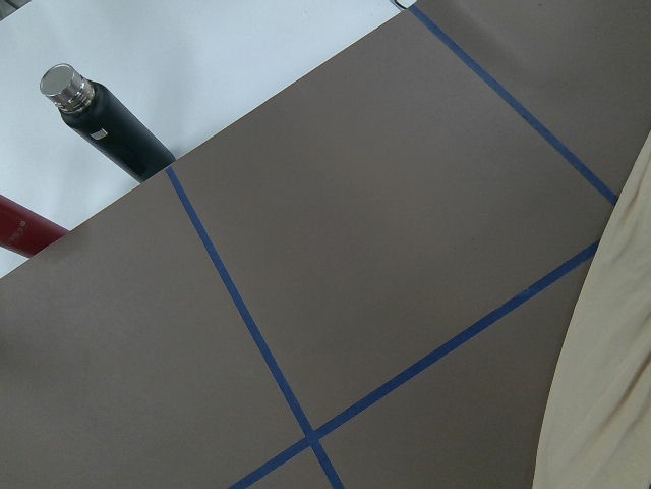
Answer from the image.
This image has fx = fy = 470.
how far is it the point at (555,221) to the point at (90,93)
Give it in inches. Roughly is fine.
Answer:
23 inches
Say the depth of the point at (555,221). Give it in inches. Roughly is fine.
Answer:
20 inches
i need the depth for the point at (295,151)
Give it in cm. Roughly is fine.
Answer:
61 centimetres
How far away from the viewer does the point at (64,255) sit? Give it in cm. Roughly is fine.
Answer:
64 centimetres
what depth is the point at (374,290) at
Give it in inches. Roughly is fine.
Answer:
21 inches
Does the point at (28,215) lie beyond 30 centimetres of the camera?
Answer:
Yes
